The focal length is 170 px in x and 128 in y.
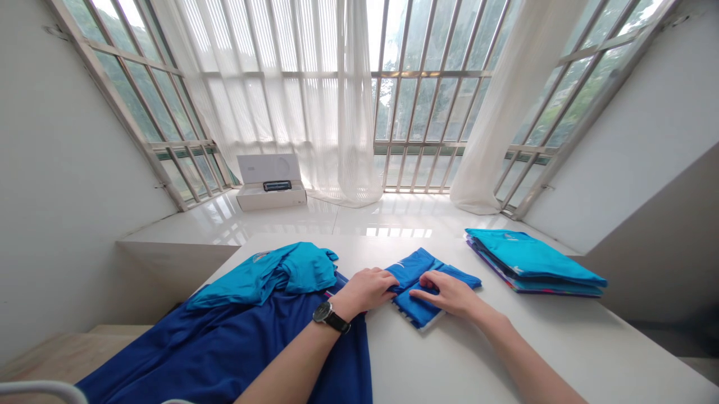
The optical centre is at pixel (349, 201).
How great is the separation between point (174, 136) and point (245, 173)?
0.449 metres

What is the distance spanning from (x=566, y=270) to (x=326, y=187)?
1.050m

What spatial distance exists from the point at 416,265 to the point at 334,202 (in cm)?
68.4

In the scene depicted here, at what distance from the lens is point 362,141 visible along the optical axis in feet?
3.277

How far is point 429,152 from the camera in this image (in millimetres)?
1089

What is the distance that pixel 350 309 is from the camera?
30.5cm

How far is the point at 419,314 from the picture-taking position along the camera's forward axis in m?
0.342

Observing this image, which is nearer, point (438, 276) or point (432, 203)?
point (438, 276)

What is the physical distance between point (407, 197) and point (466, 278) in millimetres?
893

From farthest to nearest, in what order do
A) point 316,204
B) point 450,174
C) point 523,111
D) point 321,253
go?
1. point 316,204
2. point 450,174
3. point 523,111
4. point 321,253

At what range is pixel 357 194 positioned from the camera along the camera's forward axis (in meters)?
1.100

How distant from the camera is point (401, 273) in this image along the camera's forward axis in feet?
1.455

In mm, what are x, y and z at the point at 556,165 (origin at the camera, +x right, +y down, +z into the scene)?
(844, -194, 709)

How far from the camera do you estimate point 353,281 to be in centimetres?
36.1

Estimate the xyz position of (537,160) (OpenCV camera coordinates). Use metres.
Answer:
(0.841, -0.242, 0.778)

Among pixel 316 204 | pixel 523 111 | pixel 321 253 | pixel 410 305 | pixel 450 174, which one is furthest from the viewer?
pixel 316 204

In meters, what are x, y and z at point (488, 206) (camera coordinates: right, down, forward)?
(0.754, 0.035, 0.945)

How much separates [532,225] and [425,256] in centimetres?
69.8

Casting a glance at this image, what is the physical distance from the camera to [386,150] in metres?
1.072

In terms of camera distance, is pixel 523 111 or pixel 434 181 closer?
pixel 523 111

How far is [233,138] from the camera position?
1070 mm

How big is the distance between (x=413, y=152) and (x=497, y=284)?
94.5 centimetres

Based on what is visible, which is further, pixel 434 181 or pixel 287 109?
pixel 434 181
